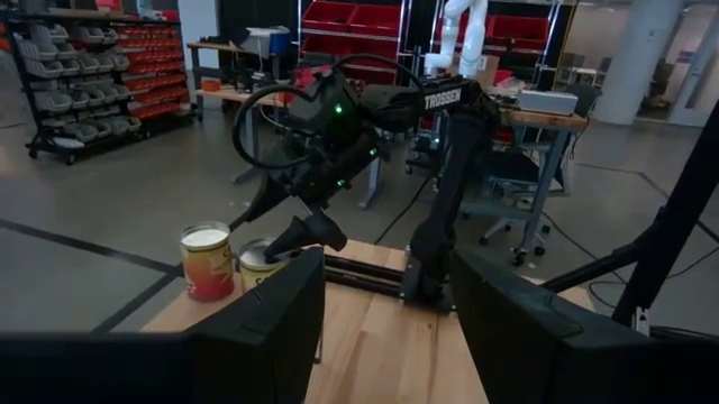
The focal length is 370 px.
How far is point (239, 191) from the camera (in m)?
3.277
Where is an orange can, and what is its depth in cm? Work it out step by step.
Location: (206, 248)
Edge pixels: (203, 222), (212, 300)
Size in the image = sqrt((212 - 203)^2 + (300 - 222)^2) = 79 px
Actual size: about 11.3 cm
Distance = focal length * actual size / size in the image = 370 * 11.3 / 79 = 52.9 cm
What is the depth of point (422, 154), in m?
4.094
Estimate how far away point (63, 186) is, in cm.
309.5
